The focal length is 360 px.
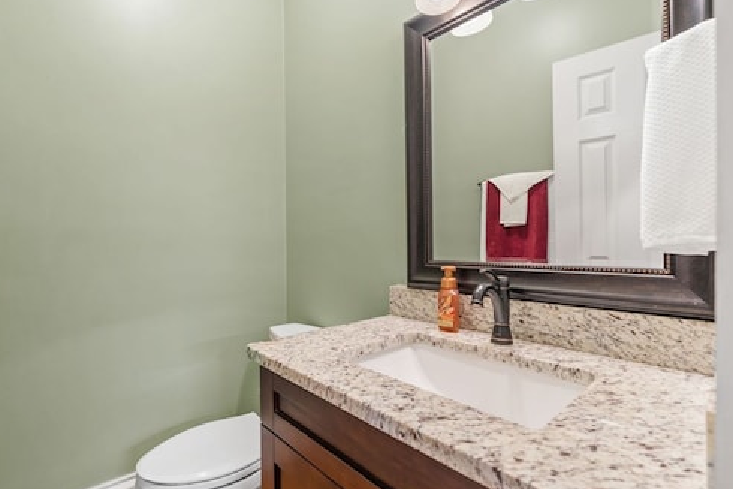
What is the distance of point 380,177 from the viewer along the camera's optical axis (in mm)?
1317

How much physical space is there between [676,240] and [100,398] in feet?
5.59

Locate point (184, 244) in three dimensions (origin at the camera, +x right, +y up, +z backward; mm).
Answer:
(-759, 1, -1428)

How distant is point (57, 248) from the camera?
45.3 inches

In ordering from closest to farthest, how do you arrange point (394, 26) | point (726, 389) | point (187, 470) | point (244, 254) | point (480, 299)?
1. point (726, 389)
2. point (480, 299)
3. point (187, 470)
4. point (394, 26)
5. point (244, 254)

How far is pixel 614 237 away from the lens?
83 cm

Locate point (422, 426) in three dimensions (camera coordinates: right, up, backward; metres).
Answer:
(0.07, -0.25, -0.50)

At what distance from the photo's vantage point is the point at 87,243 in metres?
1.21

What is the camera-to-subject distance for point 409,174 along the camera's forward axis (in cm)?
120

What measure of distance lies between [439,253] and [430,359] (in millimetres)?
336

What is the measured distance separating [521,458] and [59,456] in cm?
150

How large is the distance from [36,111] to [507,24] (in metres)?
1.49

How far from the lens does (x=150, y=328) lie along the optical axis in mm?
1337

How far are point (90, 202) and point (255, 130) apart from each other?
2.42 feet

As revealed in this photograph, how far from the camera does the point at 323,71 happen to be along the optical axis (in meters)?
1.52

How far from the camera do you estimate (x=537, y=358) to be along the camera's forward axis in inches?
31.0

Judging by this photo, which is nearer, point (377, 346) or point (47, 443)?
point (377, 346)

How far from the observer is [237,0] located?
1.57 meters

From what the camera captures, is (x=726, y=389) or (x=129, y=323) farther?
(x=129, y=323)

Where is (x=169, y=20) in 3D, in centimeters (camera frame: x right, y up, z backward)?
(-80, 91, -138)

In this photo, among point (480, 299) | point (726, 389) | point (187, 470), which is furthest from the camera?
point (187, 470)

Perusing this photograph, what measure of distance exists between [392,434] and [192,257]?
1.22m
